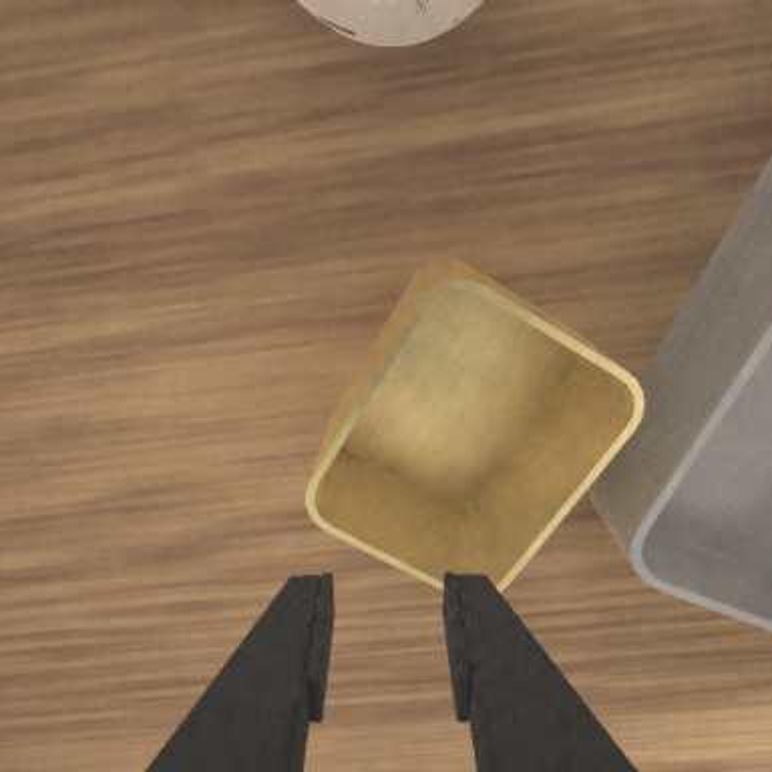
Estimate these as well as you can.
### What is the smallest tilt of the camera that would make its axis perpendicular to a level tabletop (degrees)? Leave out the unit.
19

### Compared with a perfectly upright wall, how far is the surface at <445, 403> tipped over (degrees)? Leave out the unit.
90

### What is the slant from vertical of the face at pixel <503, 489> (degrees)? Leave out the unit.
0

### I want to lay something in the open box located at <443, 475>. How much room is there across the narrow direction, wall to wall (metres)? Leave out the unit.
0.055

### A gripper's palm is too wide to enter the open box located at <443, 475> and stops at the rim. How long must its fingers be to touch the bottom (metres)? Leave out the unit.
0.044

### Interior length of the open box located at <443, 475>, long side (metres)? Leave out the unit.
0.069

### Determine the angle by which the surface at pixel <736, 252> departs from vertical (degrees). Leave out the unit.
0

